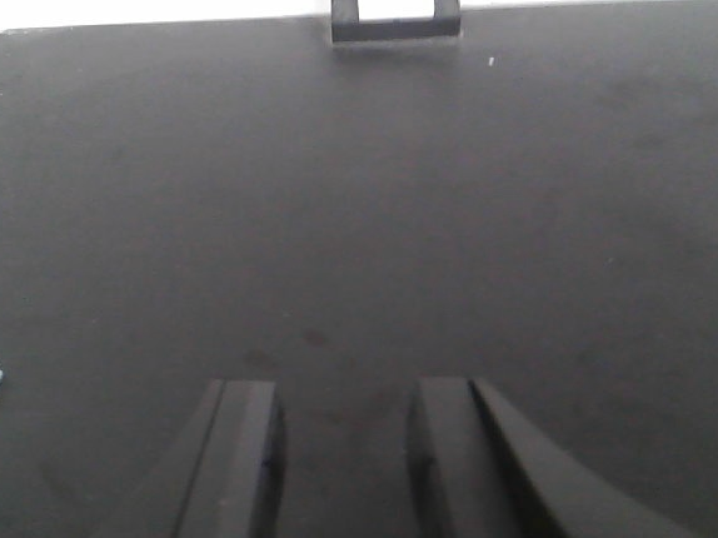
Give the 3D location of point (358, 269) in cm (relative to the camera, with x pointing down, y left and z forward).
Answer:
(0.1, 0.0, 43.8)

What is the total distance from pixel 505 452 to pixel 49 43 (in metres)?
0.818

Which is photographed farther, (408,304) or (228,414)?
(408,304)

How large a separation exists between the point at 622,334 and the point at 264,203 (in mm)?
279

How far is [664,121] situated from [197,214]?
1.373ft

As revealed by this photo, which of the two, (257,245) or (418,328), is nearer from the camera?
(418,328)

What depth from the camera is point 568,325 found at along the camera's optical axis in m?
0.394

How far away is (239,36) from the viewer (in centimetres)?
73.9

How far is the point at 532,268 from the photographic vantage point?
0.433m

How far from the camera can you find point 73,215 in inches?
19.44

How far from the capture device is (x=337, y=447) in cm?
33.7

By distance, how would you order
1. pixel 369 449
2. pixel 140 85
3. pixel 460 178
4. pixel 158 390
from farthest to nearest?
pixel 140 85, pixel 460 178, pixel 158 390, pixel 369 449

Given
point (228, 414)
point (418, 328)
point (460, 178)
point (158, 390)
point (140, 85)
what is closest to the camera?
point (228, 414)

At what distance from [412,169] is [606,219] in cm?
15.8

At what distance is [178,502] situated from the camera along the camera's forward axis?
0.268 feet

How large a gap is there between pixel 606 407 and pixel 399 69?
437mm

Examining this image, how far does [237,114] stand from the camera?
0.604 metres

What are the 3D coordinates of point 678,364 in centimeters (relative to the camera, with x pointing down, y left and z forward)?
(5.6, -18.7, 37.0)

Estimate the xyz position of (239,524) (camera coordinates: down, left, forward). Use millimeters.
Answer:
(32, 15, 78)

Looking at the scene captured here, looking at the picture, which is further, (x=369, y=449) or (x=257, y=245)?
(x=257, y=245)

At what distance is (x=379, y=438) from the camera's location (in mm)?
341

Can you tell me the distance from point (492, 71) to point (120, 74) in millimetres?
403

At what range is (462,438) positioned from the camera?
9.7 centimetres
